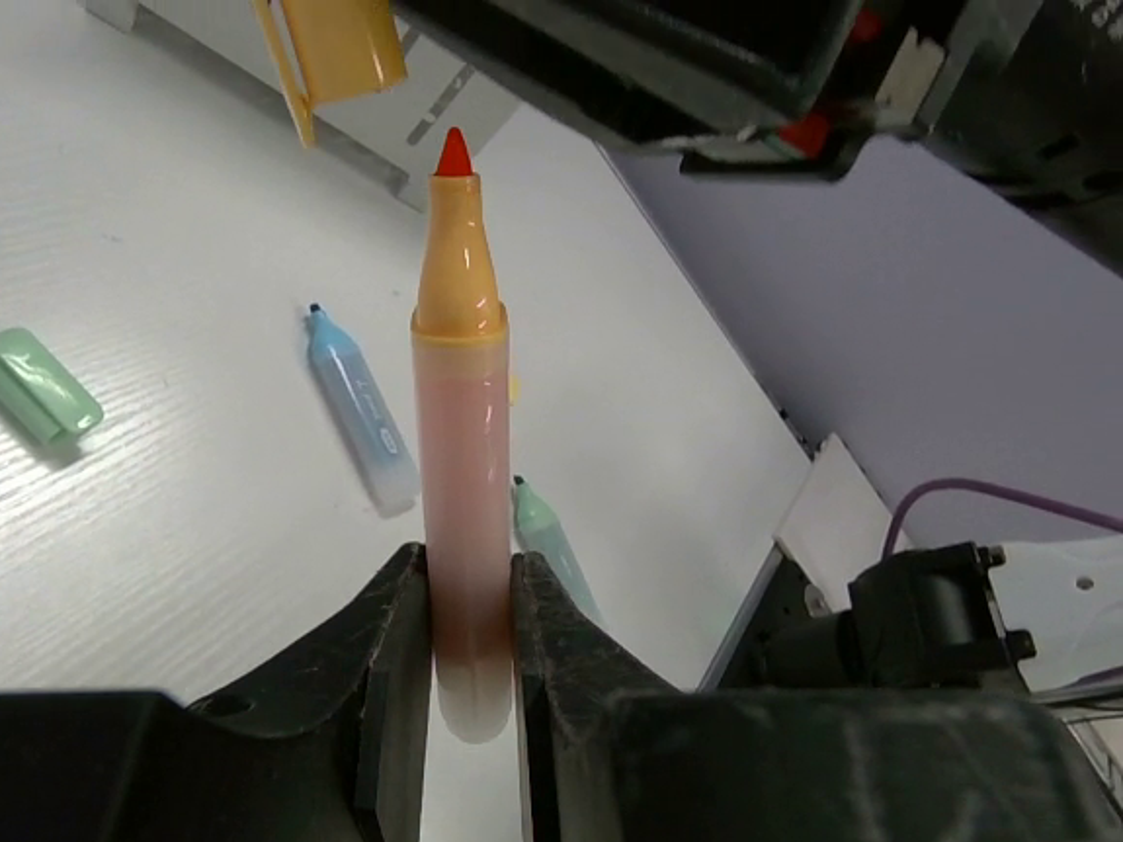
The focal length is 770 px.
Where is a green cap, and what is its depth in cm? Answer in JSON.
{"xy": [34, 383], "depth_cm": 25.5}
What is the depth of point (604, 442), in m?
0.473
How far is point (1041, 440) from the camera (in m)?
0.604
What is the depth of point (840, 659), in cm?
42.9
